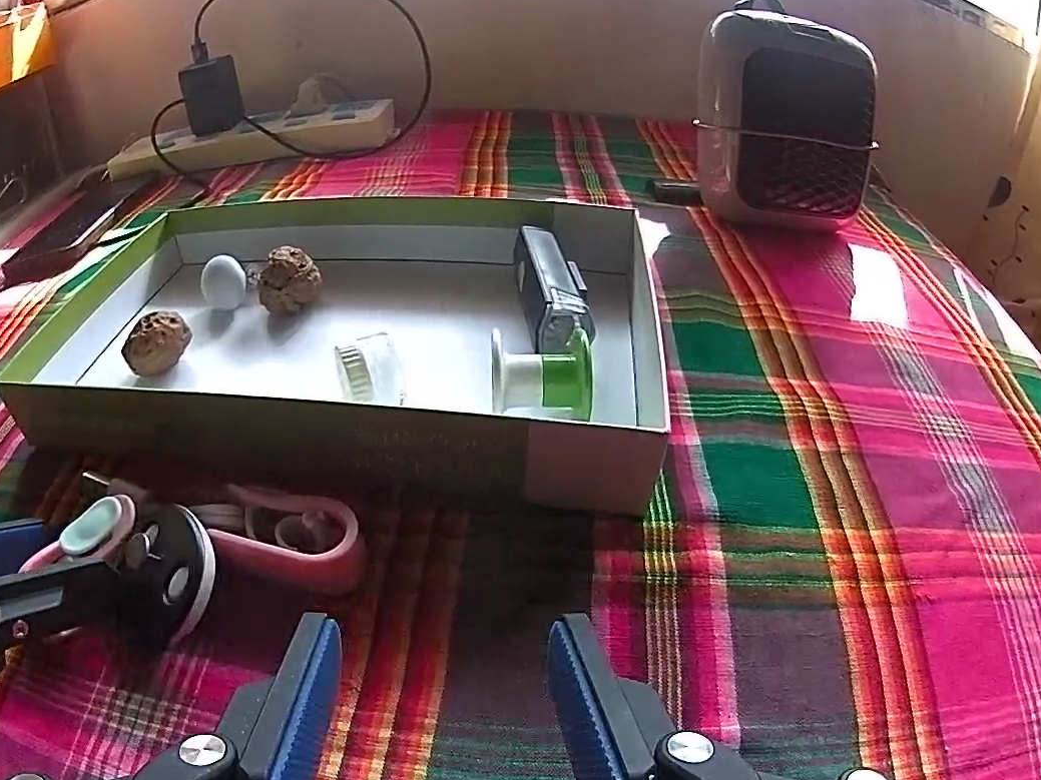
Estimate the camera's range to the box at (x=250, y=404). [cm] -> 17.3 centimetres.
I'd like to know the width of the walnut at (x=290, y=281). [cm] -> 2.7 centimetres.
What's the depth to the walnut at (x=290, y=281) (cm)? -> 24.6 centimetres.
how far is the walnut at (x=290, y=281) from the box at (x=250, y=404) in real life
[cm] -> 9.6 centimetres.
